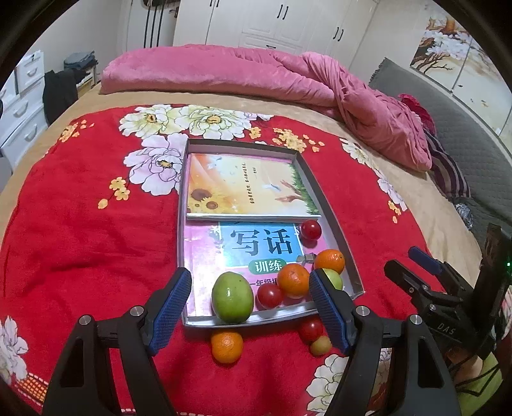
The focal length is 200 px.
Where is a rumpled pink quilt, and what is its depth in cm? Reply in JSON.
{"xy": [256, 73], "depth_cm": 57.4}
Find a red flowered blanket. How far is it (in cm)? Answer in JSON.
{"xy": [89, 230], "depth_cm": 19.9}
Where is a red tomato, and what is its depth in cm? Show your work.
Location: (269, 295)
Edge pixels: (258, 301), (280, 289)
Apparent size = √((280 - 258)² + (301 - 289)²) = 25 px
Real size ≈ 2.7 cm
Depth = focal length · real size / apparent size = 200 · 2.7 / 25 = 21.6 cm
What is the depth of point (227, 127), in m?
0.411
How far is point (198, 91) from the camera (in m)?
0.542
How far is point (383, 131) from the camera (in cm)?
53.9
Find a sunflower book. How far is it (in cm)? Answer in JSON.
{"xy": [243, 185], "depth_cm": 31.2}
